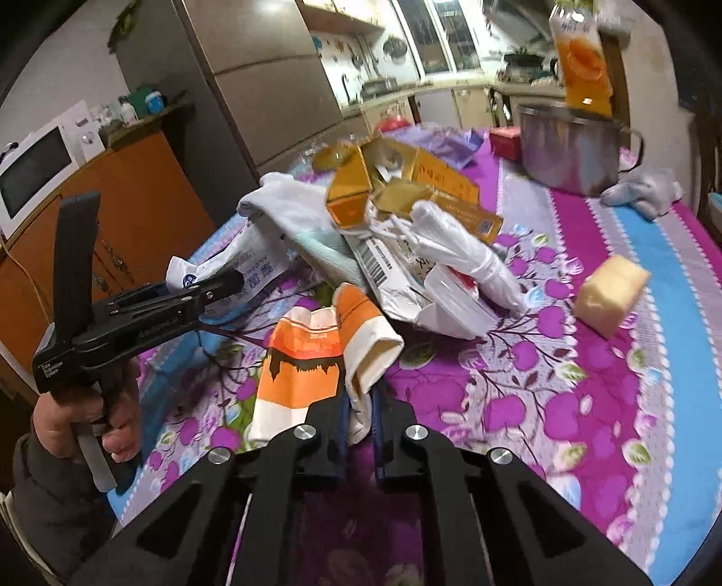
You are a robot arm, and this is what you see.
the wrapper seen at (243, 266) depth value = 206 mm
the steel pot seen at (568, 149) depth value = 192 mm
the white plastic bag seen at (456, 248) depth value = 127 mm
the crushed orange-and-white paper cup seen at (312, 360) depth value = 137 mm
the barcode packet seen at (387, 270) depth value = 135 mm
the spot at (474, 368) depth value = 144 mm
